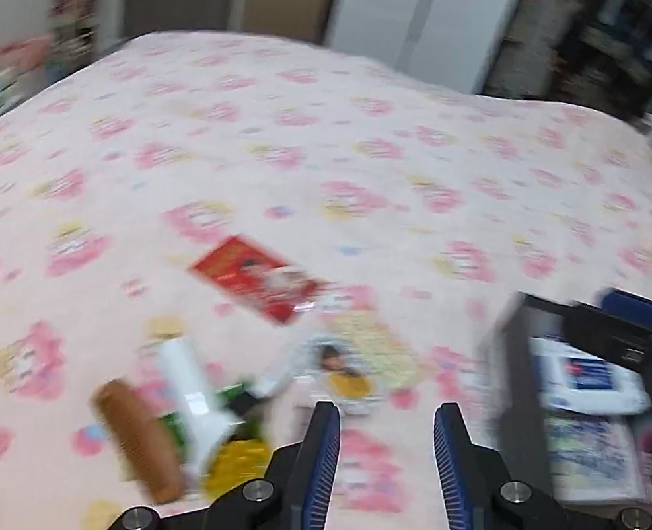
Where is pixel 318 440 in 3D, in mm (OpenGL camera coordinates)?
(-3, -44, -95)

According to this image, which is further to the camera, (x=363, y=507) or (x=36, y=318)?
(x=36, y=318)

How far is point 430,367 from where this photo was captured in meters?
0.41

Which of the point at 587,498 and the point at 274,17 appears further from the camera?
the point at 274,17

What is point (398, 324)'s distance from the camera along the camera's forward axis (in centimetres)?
44.9

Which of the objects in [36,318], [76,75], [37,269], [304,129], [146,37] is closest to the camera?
[36,318]

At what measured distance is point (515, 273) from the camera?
0.56m

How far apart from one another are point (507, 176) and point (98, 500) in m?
0.89

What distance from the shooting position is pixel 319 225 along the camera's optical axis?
1.823ft

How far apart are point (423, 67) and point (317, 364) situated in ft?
5.93

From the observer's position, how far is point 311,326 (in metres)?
0.43

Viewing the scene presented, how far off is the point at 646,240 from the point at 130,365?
93.4 centimetres

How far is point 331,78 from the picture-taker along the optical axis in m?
0.94

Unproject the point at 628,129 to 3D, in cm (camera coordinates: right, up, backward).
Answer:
(93.6, 47.3, -98.2)

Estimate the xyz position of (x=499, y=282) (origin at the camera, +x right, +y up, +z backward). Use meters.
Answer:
(0.244, -0.022, -0.538)

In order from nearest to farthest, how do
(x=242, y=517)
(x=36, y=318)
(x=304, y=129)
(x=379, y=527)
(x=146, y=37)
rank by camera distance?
1. (x=242, y=517)
2. (x=379, y=527)
3. (x=36, y=318)
4. (x=304, y=129)
5. (x=146, y=37)

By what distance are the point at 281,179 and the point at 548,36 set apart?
1758mm

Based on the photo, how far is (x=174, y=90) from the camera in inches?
31.27

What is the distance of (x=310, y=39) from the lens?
182.5cm

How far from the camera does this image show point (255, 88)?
33.30 inches

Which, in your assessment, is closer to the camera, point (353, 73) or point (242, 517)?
point (242, 517)

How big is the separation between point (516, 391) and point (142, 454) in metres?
0.35

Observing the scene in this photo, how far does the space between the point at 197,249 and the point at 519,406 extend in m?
0.39
